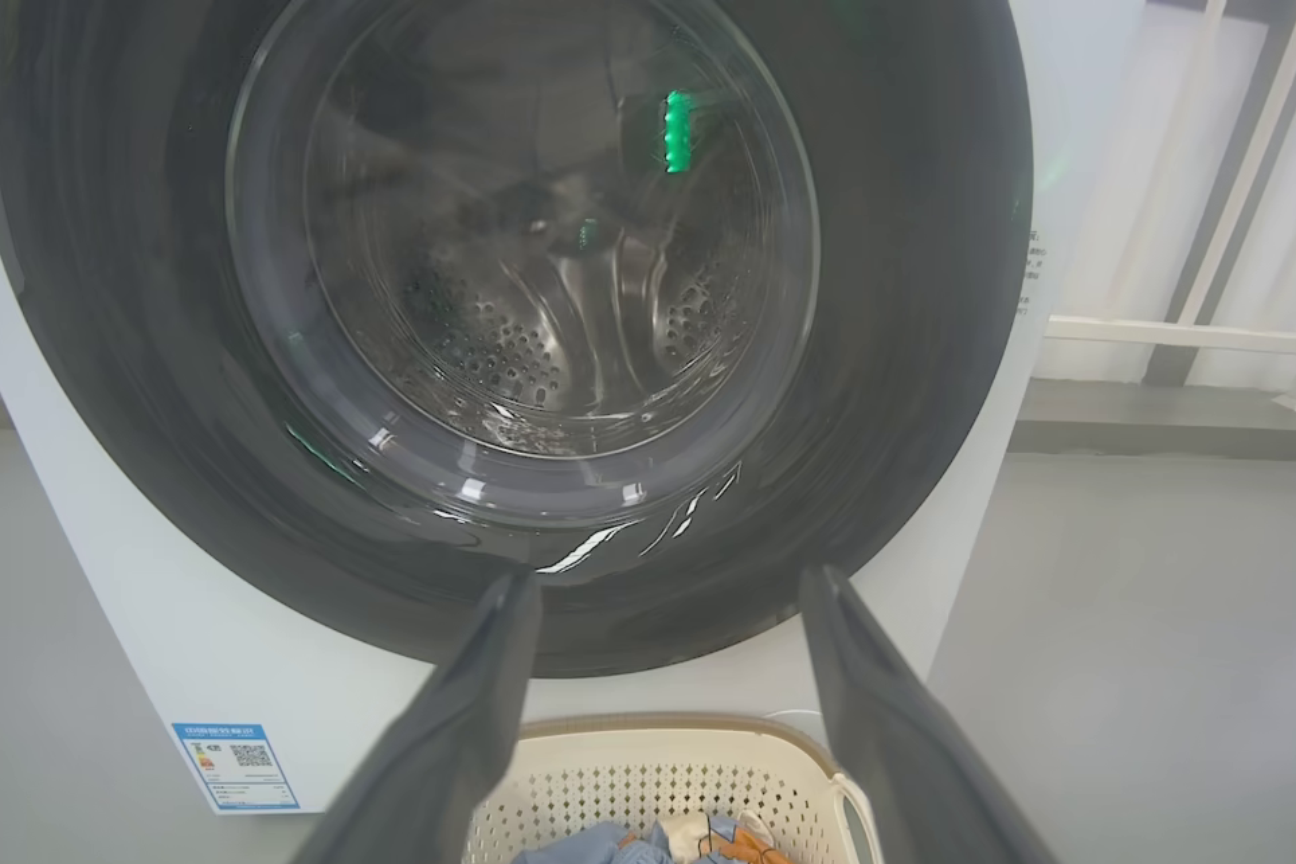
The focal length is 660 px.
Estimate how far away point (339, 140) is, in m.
0.32
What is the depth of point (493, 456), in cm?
43.8
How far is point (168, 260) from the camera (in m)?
0.32
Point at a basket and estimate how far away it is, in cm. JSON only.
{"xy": [637, 745], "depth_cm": 51.8}
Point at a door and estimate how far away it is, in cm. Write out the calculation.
Location: (905, 337)
Opposite edges: (35, 338), (1006, 338)
Size in pixels = 1006 - 35 = 971 px
Actual size ~ 48.1 cm
Distance from the camera = focal length * actual size / size in pixels = 660 * 48.1 / 971 = 32.7 cm
